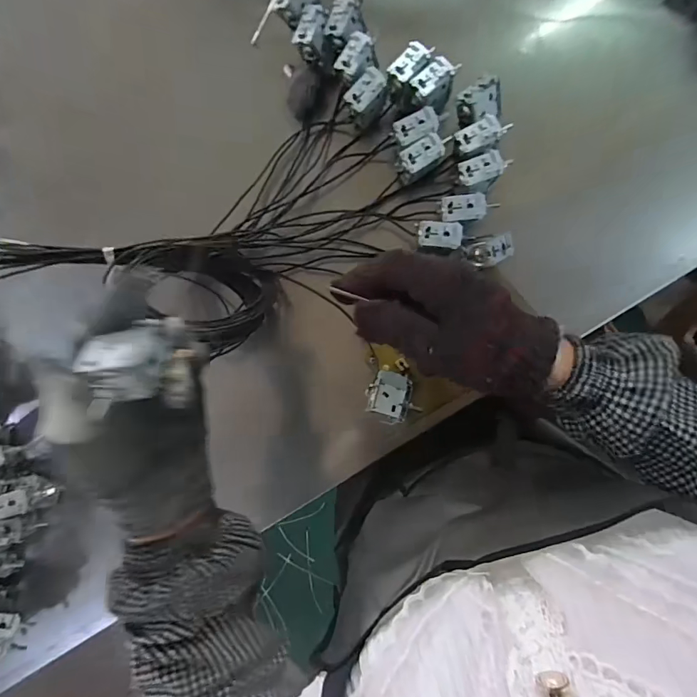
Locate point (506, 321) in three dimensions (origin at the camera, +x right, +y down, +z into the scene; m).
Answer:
(0.101, -0.017, 0.278)

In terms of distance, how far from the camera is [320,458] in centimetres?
63.1

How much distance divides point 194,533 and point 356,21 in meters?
0.480

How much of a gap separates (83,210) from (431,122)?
508 mm

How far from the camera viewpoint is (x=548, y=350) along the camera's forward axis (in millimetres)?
274

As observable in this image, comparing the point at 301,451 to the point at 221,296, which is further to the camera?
the point at 301,451

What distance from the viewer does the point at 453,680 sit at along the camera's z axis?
0.622 ft

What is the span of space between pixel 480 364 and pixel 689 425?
12.9 cm

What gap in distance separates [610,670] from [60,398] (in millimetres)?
274

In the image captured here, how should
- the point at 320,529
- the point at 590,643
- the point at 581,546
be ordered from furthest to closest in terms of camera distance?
the point at 320,529 → the point at 581,546 → the point at 590,643

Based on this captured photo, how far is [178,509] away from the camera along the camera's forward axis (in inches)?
11.28

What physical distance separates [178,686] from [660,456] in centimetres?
34.5

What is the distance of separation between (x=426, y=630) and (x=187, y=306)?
1.454 feet

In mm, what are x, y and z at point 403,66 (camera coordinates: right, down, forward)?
(52, -265, 408)

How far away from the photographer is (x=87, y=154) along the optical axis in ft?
2.005

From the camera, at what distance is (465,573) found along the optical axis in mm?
219

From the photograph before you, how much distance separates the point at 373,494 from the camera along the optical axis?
0.507m

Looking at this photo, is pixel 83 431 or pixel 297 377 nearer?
pixel 83 431

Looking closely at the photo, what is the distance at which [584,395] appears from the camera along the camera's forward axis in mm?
272

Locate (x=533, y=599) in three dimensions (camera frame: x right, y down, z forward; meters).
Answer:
(0.089, 0.120, 0.209)

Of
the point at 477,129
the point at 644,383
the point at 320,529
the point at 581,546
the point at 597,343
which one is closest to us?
the point at 581,546

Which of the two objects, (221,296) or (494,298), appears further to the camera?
(221,296)

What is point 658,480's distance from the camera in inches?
11.21
